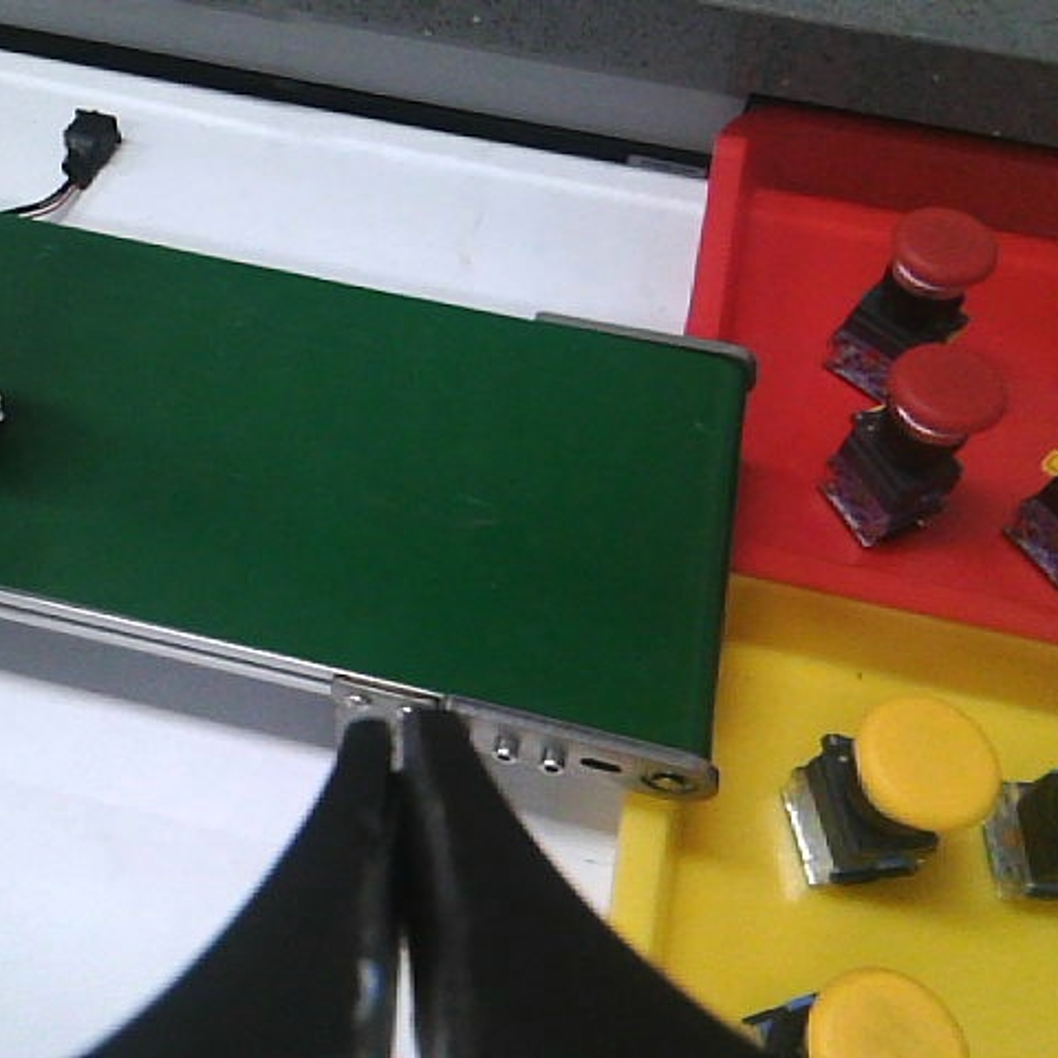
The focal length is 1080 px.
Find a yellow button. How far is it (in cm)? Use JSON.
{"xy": [929, 772], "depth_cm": 29.2}
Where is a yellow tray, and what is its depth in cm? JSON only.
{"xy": [715, 902], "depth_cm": 34.6}
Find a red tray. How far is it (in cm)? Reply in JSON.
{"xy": [812, 186], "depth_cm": 51.0}
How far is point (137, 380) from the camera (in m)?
0.372
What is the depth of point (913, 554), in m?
0.412
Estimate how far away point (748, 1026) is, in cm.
32.1
